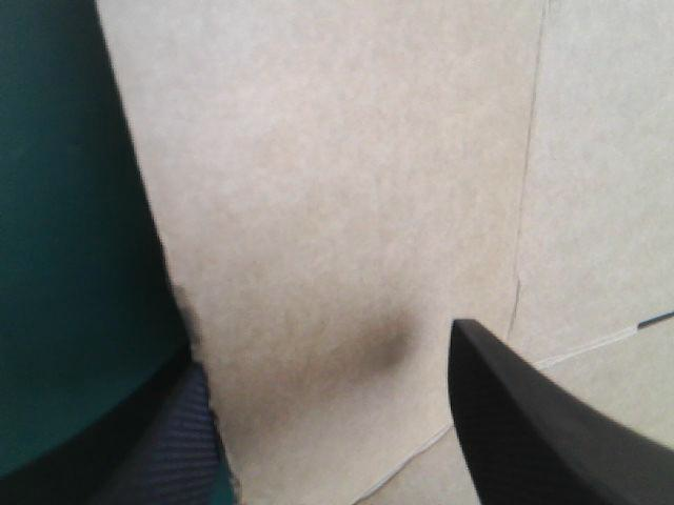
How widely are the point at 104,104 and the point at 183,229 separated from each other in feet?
0.091

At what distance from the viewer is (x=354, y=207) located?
114 mm

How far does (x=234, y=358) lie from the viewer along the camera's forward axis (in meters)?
0.110

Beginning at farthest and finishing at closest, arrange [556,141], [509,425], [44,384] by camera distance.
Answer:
[556,141]
[44,384]
[509,425]

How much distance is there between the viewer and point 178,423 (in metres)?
0.086

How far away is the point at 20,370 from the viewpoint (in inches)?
4.43

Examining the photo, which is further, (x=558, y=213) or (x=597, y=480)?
(x=558, y=213)

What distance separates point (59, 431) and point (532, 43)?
0.143 meters

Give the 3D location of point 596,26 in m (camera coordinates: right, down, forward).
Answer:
(0.066, -0.050, 0.132)

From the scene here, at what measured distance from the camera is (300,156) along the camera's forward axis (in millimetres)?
104

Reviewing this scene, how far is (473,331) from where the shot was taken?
0.353 feet

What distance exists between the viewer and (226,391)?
0.376 feet

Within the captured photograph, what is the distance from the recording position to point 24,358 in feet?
0.367

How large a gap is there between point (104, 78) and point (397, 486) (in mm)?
140

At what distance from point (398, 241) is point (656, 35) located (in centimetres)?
9.0

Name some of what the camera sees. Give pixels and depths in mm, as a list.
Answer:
- board (337, 189): 111 mm

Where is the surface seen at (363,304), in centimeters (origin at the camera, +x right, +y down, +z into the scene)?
(0.7, 1.9, 12.5)

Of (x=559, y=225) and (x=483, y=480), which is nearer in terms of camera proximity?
(x=483, y=480)
